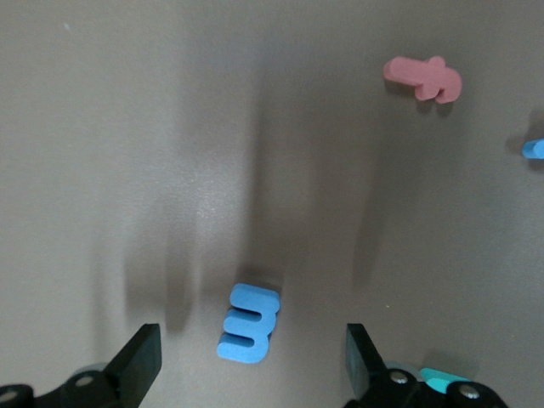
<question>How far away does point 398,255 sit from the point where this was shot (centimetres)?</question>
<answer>Approximately 16.0 cm</answer>
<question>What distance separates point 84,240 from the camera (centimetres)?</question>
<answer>Approximately 15.5 cm</answer>
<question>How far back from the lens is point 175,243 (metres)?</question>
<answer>Approximately 0.156 m</answer>
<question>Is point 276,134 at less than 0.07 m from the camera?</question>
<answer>No</answer>
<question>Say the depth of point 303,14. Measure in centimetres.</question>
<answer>Approximately 14.3 cm</answer>
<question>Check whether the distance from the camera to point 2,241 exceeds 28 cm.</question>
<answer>No</answer>
